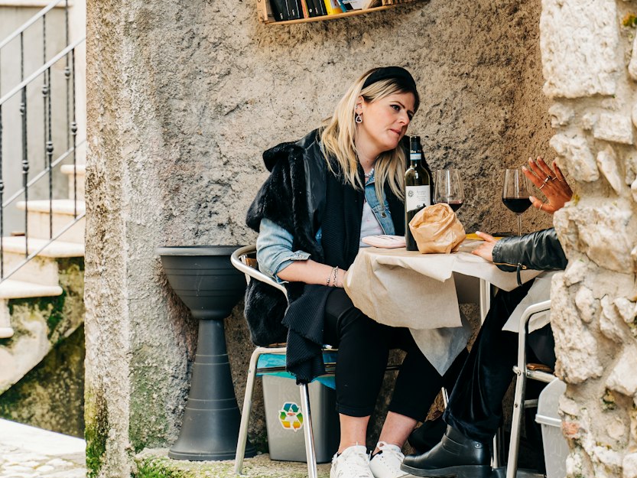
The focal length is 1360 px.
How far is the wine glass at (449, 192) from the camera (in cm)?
439.8
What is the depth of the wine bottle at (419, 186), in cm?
451.2
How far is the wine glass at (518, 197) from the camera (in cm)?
426.6
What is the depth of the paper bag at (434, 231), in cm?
419.5
